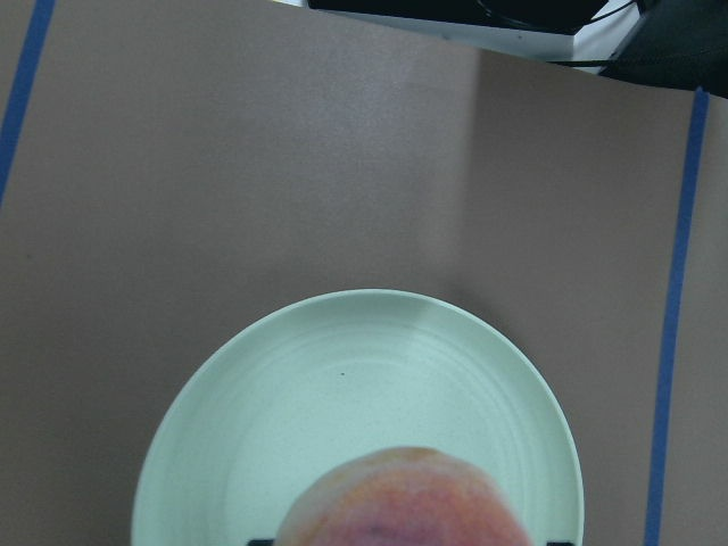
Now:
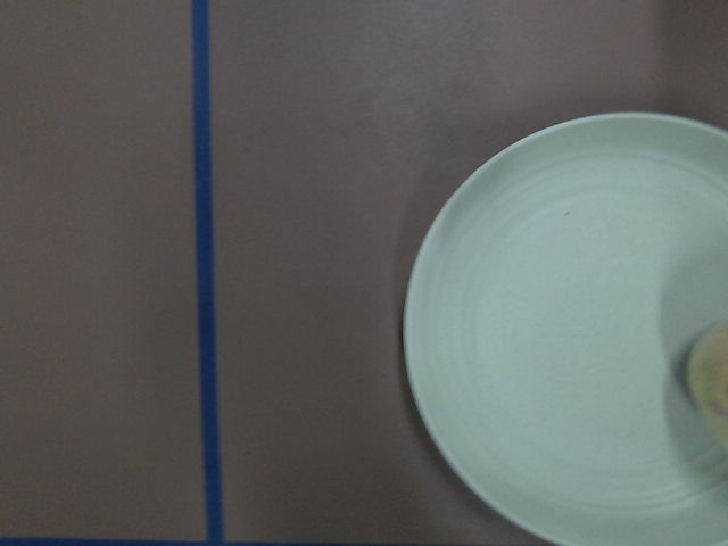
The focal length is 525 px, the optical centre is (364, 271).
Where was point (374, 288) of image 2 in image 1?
[138, 421]
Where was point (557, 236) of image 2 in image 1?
[332, 394]
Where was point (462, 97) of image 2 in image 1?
[265, 243]
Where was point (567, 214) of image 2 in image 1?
[344, 374]
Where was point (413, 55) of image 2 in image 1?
[224, 195]
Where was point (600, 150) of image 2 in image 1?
[380, 320]
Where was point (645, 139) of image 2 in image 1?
[421, 317]
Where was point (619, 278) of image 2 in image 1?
[384, 443]
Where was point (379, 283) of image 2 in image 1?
[144, 417]
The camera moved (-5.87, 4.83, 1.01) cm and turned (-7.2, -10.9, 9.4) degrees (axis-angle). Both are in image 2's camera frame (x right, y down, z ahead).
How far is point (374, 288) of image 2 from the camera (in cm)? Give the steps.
Match in image 1: (138, 421)
Lens distortion: small
Corrected for the turn = (138, 421) rotated by (7.2, 10.9, -9.4) degrees = (273, 370)
Shift in x = 273 - 374 = -101 px
Pixels from centre = 273 - 364 = -91 px
Depth = (focal length · move right - pixels from centre · move ahead) / shift = (525 · (-5.87) - (-91) · 1.01) / (-101) = (-3081.75 - (-91.91)) / (-101) = -2989.84 / (-101) = 29.6 cm
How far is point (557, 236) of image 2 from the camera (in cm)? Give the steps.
Match in image 1: (332, 394)
Lens distortion: small
Corrected for the turn = (332, 394) rotated by (7.2, 10.9, -9.4) degrees = (447, 322)
Shift in x = 447 - 557 = -110 px
Pixels from centre = 447 - 364 = 83 px
Depth = (focal length · move right - pixels from centre · move ahead) / shift = (525 · (-5.87) - 83 · 1.01) / (-110) = (-3081.75 - 83.83) / (-110) = -3165.58 / (-110) = 28.8 cm
